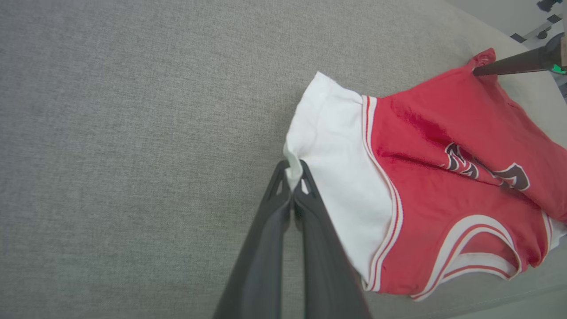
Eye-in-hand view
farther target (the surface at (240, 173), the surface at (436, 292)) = The surface at (436, 292)
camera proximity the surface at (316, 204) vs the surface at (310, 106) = The surface at (316, 204)
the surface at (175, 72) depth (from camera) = 17 centimeters
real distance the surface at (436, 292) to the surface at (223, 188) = 23 centimeters
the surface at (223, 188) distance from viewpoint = 16 centimeters
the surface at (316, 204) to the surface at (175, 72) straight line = 15 centimeters
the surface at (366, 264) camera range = 17 centimeters
